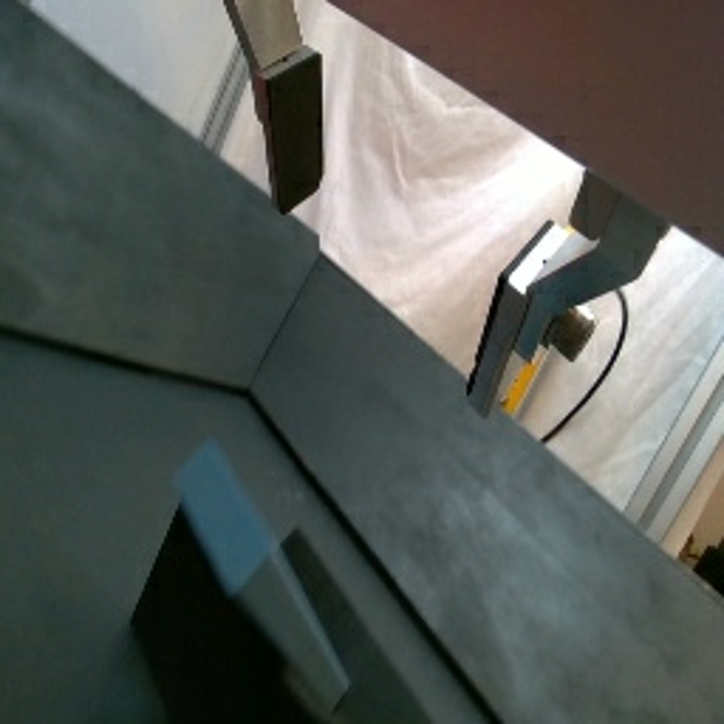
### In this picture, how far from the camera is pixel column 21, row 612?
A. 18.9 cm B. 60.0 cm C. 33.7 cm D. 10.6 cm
A

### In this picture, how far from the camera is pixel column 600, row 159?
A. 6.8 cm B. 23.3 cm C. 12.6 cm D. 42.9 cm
A

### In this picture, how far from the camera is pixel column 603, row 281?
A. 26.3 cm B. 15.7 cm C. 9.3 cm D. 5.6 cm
C

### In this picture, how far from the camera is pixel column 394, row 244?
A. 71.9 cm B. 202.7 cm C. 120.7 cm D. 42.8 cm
A

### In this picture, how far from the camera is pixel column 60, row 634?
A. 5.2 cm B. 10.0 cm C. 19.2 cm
C

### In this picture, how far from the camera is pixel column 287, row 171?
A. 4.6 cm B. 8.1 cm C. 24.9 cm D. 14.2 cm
D

